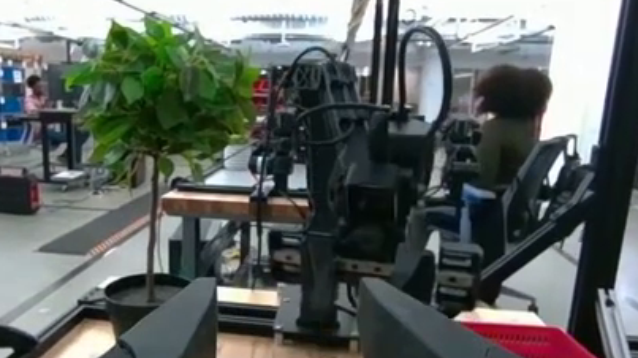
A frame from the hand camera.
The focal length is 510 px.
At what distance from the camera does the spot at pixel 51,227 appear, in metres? about 4.31m
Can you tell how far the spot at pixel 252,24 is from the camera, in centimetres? about 510cm
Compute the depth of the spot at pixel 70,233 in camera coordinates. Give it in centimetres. about 413cm
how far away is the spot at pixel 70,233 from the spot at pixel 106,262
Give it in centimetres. about 85cm
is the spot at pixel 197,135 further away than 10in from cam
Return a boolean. true
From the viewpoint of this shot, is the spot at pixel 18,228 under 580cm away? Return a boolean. true
